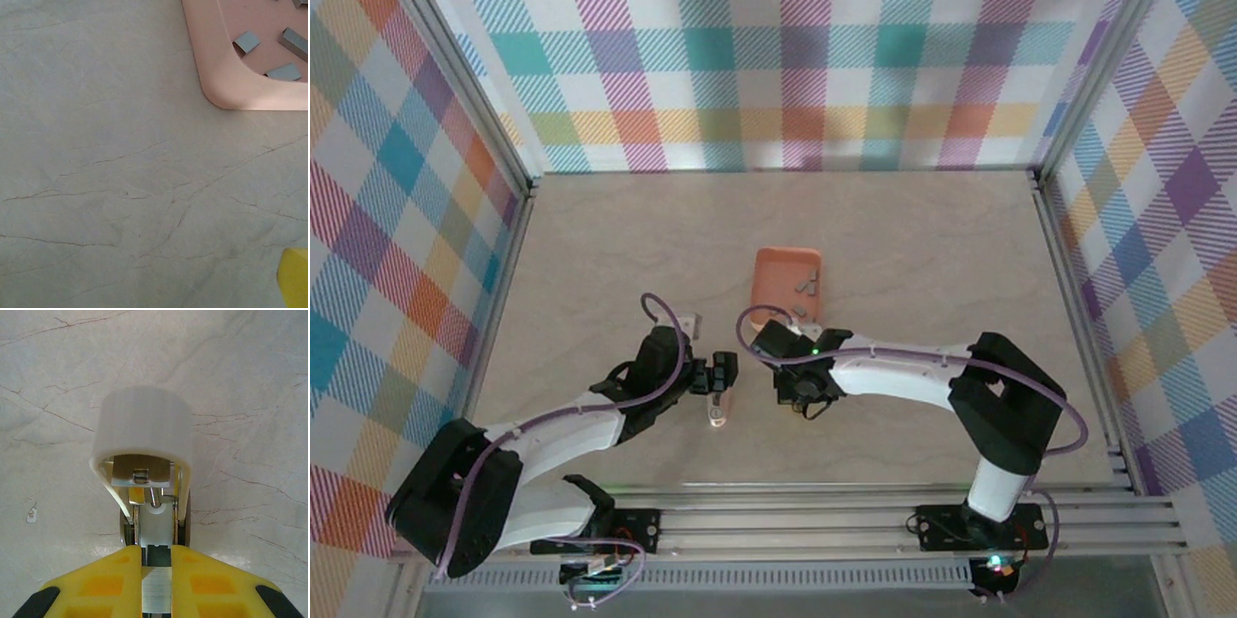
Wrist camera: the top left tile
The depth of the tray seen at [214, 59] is 163 millimetres.
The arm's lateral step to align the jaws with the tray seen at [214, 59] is 48 millimetres right.
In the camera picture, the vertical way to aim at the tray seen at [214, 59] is up.
